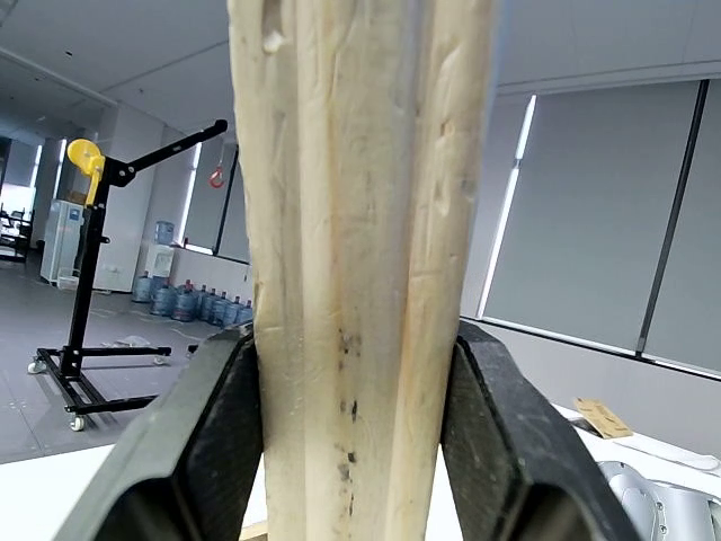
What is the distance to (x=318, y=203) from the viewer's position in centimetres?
6.4

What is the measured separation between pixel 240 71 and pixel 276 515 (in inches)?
3.88

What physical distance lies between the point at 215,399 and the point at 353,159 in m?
0.049

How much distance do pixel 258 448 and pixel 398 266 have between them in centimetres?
5.2

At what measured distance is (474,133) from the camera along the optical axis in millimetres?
62

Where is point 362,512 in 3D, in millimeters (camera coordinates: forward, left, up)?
(83, 0, -52)

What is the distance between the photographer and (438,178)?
63 mm

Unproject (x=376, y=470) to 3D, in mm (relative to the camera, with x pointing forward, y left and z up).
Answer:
(79, -4, -40)

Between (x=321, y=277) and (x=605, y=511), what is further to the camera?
(x=321, y=277)

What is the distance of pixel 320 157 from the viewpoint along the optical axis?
0.062 m

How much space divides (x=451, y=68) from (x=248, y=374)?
69 millimetres

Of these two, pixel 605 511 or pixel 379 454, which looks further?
pixel 379 454

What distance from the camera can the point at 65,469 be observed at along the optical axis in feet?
1.257

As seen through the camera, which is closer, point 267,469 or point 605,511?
point 605,511

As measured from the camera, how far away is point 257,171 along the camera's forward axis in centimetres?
6.5

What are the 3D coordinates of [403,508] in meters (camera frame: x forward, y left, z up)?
(0.083, -0.010, -0.051)

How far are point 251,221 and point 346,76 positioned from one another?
0.101 feet

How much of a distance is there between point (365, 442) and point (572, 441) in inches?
1.61

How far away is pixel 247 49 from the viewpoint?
60mm

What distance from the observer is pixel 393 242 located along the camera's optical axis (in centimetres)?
6.5

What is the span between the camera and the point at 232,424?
0.065 metres
